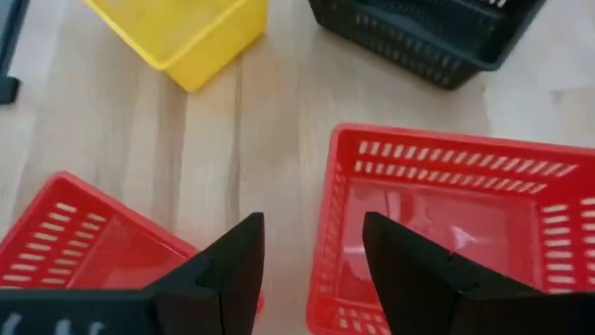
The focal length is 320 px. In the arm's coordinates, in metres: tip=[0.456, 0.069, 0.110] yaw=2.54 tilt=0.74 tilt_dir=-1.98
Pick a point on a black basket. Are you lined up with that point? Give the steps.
Black basket: at (448, 34)
Where the gripper would land if lowered straight down: (322, 247)
Gap right in the picture ≈ 0.104 m
Gap up in the picture ≈ 0.170 m
Picture right, in the arm's axes = (cos(yaw), sin(yaw)) = (cos(2.54), sin(2.54)) = (-0.824, 0.566)
Picture up, in the arm's axes = (-sin(yaw), cos(yaw)) = (-0.566, -0.824)
Move = gap right * picture right + gap up * picture up = 0.104 * (-0.824, 0.566) + 0.170 * (-0.566, -0.824) = (-0.182, -0.081) m
Target = tip + move = (0.456, 0.069) + (-0.182, -0.081) = (0.274, -0.012) m
Distance to move = sqrt((-0.182)^2 + (-0.081)^2) = 0.199 m
Lined up (within 0.02 m)? 0.199 >= 0.02, so no
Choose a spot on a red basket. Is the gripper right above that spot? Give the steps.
Red basket: at (493, 196)
Where the gripper would land if lowered straight down: (322, 247)
Gap right in the picture ≈ 0.111 m
Gap up in the picture ≈ 0.038 m
Picture right, in the arm's axes = (cos(yaw), sin(yaw)) = (cos(2.54), sin(2.54)) = (-0.824, 0.566)
Picture up, in the arm's axes = (-sin(yaw), cos(yaw)) = (-0.566, -0.824)
Move = gap right * picture right + gap up * picture up = 0.111 * (-0.824, 0.566) + 0.038 * (-0.566, -0.824) = (-0.113, 0.032) m
Target = tip + move = (0.456, 0.069) + (-0.113, 0.032) = (0.343, 0.101) m
Distance to move = sqrt((-0.113)^2 + 0.032^2) = 0.117 m
Lined up (within 0.02 m)? 0.117 >= 0.02, so no
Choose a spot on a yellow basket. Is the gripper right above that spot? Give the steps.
Yellow basket: at (187, 29)
Where the gripper would land if lowered straight down: (322, 247)
Gap right in the picture ≈ -0.118 m
Gap up in the picture ≈ 0.203 m
Picture right, in the arm's axes = (cos(yaw), sin(yaw)) = (cos(2.54), sin(2.54)) = (-0.824, 0.566)
Picture up, in the arm's axes = (-sin(yaw), cos(yaw)) = (-0.566, -0.824)
Move = gap right * picture right + gap up * picture up = -0.118 * (-0.824, 0.566) + 0.203 * (-0.566, -0.824) = (-0.018, -0.234) m
Target = tip + move = (0.456, 0.069) + (-0.018, -0.234) = (0.438, -0.165) m
Distance to move = sqrt((-0.018)^2 + (-0.234)^2) = 0.235 m
Lined up (within 0.02 m)? 0.235 >= 0.02, so no
